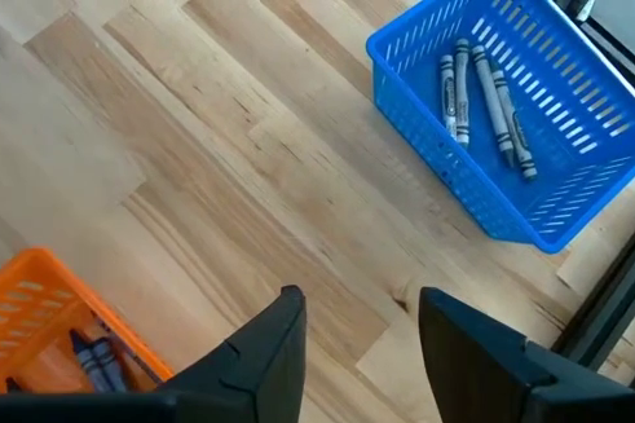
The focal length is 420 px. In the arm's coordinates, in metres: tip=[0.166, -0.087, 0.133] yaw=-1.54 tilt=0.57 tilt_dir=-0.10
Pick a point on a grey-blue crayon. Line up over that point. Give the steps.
Grey-blue crayon: at (479, 53)
Spot straight below the gripper: (327, 313)
Error right in the picture: about 0.103 m
Error up in the picture: about 0.176 m
Picture right, in the arm's axes = (cos(yaw), sin(yaw)) = (cos(-1.54), sin(-1.54)) = (0.031, -1.000)
Picture up, in the arm's axes = (-sin(yaw), cos(yaw)) = (1.000, 0.031)
Move = error right * picture right + error up * picture up = 0.103 * (0.031, -1.000) + 0.176 * (1.000, 0.031) = (0.179, -0.098) m
New position = tip + move = (0.166, -0.087) + (0.179, -0.098) = (0.345, -0.185) m
Length of the move = sqrt(0.179^2 + (-0.098)^2) = 0.204 m
Lined up already (within 0.02 m)? 0.204 >= 0.02, so no
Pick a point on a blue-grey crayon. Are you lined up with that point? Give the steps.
Blue-grey crayon: at (102, 347)
Spot straight below the gripper: (327, 313)
Error right in the picture: about -0.124 m
Error up in the picture: about -0.020 m
Picture right, in the arm's axes = (cos(yaw), sin(yaw)) = (cos(-1.54), sin(-1.54)) = (0.031, -1.000)
Picture up, in the arm's axes = (-sin(yaw), cos(yaw)) = (1.000, 0.031)
Move = error right * picture right + error up * picture up = -0.124 * (0.031, -1.000) + (-0.020) * (1.000, 0.031) = (-0.024, 0.123) m
New position = tip + move = (0.166, -0.087) + (-0.024, 0.123) = (0.142, 0.036) m
Length of the move = sqrt((-0.024)^2 + 0.123^2) = 0.125 m
Lined up (within 0.02 m)? 0.125 >= 0.02, so no
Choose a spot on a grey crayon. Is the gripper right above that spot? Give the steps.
Grey crayon: at (519, 137)
Spot straight below the gripper: (327, 313)
Error right in the picture: about 0.129 m
Error up in the picture: about 0.116 m
Picture right, in the arm's axes = (cos(yaw), sin(yaw)) = (cos(-1.54), sin(-1.54)) = (0.031, -1.000)
Picture up, in the arm's axes = (-sin(yaw), cos(yaw)) = (1.000, 0.031)
Move = error right * picture right + error up * picture up = 0.129 * (0.031, -1.000) + 0.116 * (1.000, 0.031) = (0.120, -0.125) m
New position = tip + move = (0.166, -0.087) + (0.120, -0.125) = (0.286, -0.212) m
Length of the move = sqrt(0.120^2 + (-0.125)^2) = 0.173 m
Lined up (within 0.02 m)? 0.173 >= 0.02, so no
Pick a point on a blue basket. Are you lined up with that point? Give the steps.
Blue basket: at (596, 131)
Spot straight below the gripper: (327, 313)
Error right in the picture: about 0.174 m
Error up in the picture: about 0.116 m
Picture right, in the arm's axes = (cos(yaw), sin(yaw)) = (cos(-1.54), sin(-1.54)) = (0.031, -1.000)
Picture up, in the arm's axes = (-sin(yaw), cos(yaw)) = (1.000, 0.031)
Move = error right * picture right + error up * picture up = 0.174 * (0.031, -1.000) + 0.116 * (1.000, 0.031) = (0.121, -0.170) m
New position = tip + move = (0.166, -0.087) + (0.121, -0.170) = (0.287, -0.257) m
Length of the move = sqrt(0.121^2 + (-0.170)^2) = 0.209 m
Lined up (within 0.02 m)? 0.209 >= 0.02, so no
